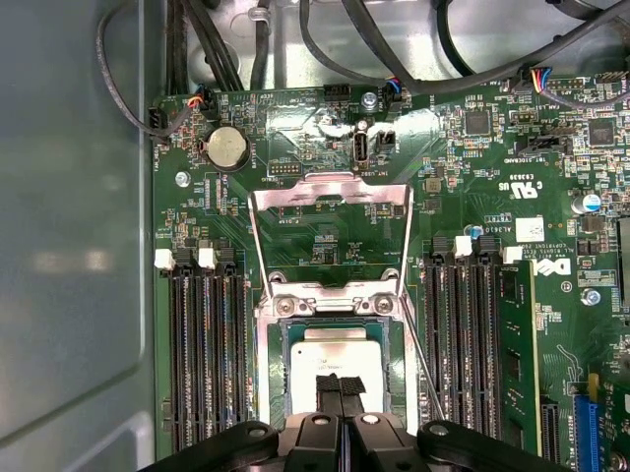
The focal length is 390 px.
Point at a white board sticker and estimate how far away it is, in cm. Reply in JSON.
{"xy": [530, 228], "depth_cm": 18.5}
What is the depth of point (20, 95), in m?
0.118
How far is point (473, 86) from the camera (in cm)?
18.9
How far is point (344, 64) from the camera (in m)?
0.208
